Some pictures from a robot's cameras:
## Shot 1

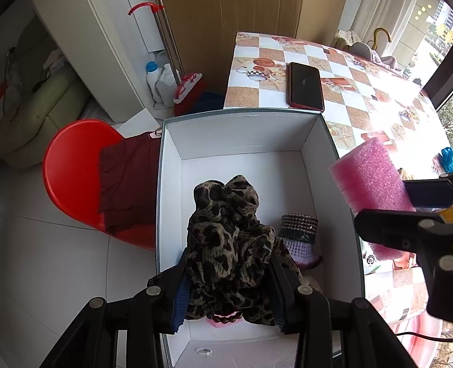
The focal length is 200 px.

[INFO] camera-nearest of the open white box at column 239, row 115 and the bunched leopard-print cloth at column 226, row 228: the bunched leopard-print cloth
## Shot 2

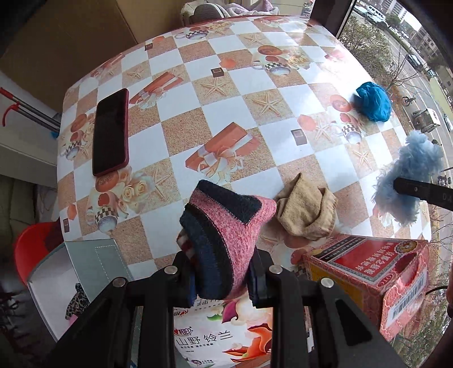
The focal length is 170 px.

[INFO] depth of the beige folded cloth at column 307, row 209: 18.5 centimetres
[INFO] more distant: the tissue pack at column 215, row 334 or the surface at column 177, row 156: the surface at column 177, row 156
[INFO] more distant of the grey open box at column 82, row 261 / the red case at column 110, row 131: the red case
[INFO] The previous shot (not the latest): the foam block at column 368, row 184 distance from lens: 8.7 centimetres
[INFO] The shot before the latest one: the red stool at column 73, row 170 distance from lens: 44.9 centimetres
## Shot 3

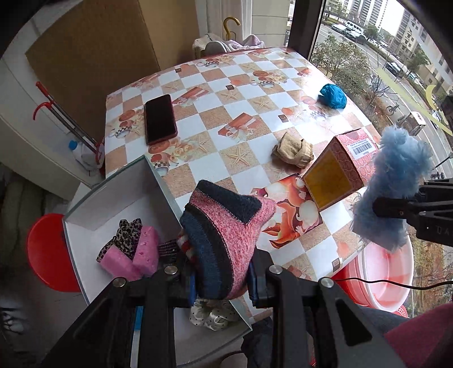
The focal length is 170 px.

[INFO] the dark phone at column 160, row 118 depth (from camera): 38.3 centimetres
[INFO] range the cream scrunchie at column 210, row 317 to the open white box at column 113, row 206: 25.9 centimetres
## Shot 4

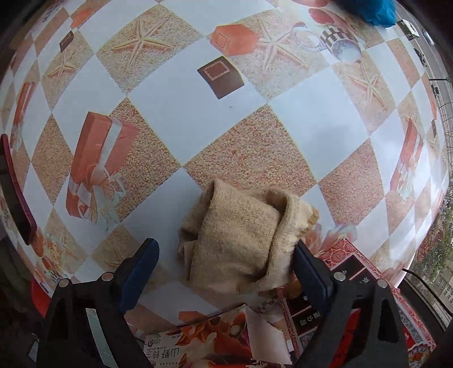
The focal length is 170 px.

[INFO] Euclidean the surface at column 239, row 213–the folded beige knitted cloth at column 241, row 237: 1.3 centimetres
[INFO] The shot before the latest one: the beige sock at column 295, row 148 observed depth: 32.0 centimetres
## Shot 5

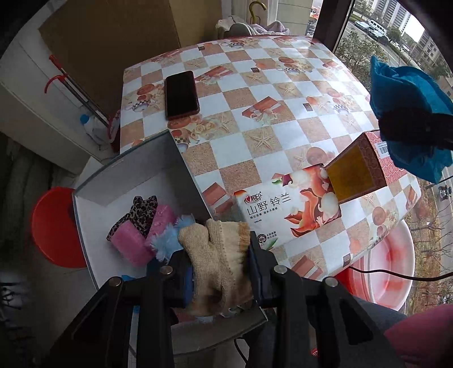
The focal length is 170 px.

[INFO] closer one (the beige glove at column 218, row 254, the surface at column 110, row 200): the beige glove at column 218, row 254
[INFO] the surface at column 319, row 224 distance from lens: 22.3 centimetres
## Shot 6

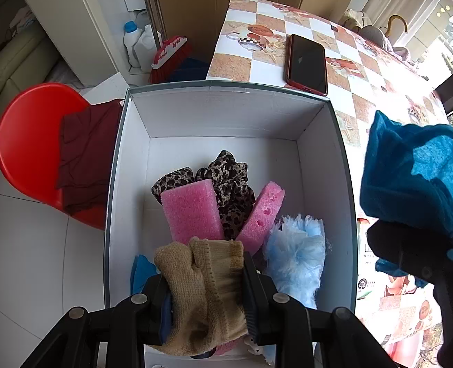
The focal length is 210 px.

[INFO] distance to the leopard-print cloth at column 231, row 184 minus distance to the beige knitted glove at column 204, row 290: 13.0 centimetres
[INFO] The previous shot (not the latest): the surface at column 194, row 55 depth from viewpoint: 41.1 centimetres
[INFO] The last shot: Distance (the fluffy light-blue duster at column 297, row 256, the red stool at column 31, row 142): 60.0 centimetres
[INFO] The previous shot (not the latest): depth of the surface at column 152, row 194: 30.7 centimetres
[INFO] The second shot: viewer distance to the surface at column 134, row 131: 24.2 centimetres
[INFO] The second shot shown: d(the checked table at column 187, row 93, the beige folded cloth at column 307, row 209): 24.7 centimetres
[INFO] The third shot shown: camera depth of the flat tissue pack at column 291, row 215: 23.8 centimetres
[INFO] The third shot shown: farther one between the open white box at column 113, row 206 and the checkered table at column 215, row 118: the checkered table
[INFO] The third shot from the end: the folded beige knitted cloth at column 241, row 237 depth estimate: 8.9 centimetres
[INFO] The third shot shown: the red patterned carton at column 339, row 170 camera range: 20.0 centimetres
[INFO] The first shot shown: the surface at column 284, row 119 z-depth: 24.3 centimetres
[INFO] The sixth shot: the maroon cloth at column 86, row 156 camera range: 49.0 centimetres
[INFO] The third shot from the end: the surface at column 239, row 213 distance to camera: 9.1 centimetres
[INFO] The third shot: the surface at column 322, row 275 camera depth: 25.5 centimetres
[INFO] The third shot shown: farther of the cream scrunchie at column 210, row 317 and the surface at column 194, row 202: the cream scrunchie at column 210, row 317
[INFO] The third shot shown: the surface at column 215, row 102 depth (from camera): 40.7 centimetres
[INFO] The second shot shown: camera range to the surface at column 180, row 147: 23.4 centimetres
